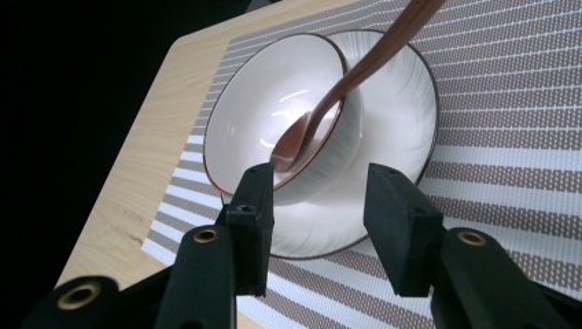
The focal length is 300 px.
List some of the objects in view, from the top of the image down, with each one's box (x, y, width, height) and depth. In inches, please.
1. striped placemat: [143, 0, 439, 328], 6.5 in
2. brown wooden spoon: [270, 0, 175, 173], 3.9 in
3. white plate: [270, 30, 168, 229], 8.2 in
4. white bowl: [203, 33, 159, 171], 8.8 in

